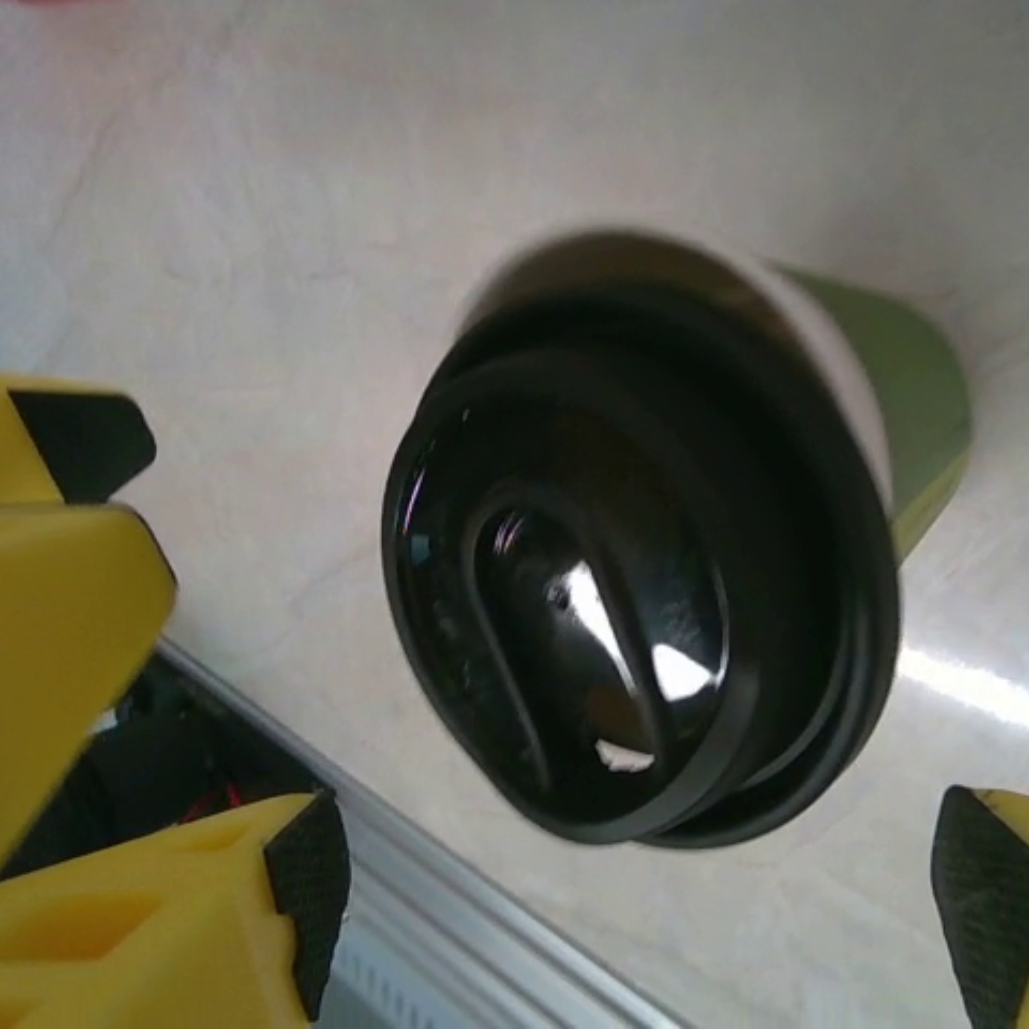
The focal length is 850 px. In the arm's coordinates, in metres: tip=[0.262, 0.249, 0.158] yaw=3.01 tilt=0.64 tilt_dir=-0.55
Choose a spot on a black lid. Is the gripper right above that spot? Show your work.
Black lid: at (642, 567)
Spot straight below the gripper: (725, 759)
Gap right in the picture ≈ -0.012 m
Gap up in the picture ≈ 0.025 m
Picture right, in the arm's axes = (cos(yaw), sin(yaw)) = (cos(3.01), sin(3.01)) = (-0.991, 0.131)
Picture up, in the arm's axes = (-sin(yaw), cos(yaw)) = (-0.131, -0.991)
Move = gap right · picture right + gap up · picture up = -0.012 · (-0.991, 0.131) + 0.025 · (-0.131, -0.991) = (0.009, -0.026) m
New position = tip + move = (0.262, 0.249) + (0.009, -0.026) = (0.271, 0.223) m
Length of the move = √(0.009² + (-0.026)²) = 0.028 m
Lined up (within 0.02 m)? 0.028 ≥ 0.02, so no
